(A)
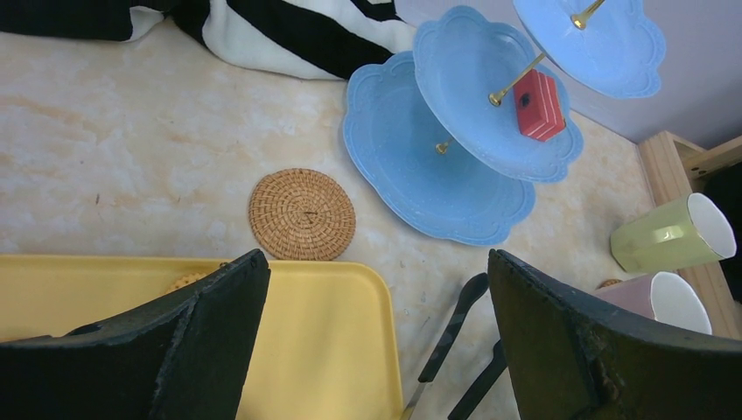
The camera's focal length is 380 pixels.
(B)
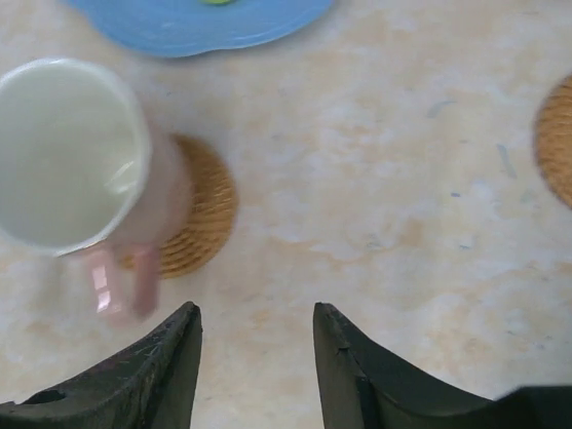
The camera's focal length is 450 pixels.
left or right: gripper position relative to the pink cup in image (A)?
left
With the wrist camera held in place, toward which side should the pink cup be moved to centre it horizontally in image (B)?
right
